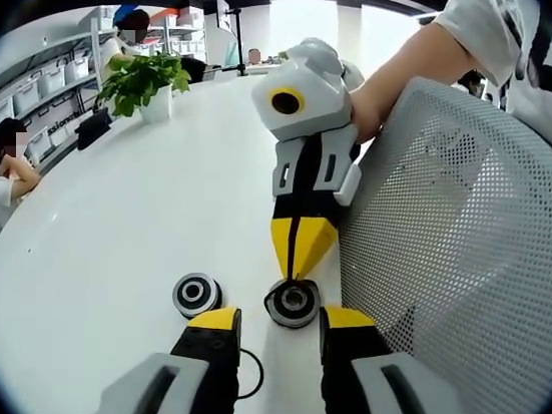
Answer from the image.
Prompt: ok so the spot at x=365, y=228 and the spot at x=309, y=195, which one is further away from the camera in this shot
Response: The spot at x=365, y=228

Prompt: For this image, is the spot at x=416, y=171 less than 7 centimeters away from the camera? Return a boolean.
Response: False

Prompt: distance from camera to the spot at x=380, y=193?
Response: Approx. 21.3 centimeters

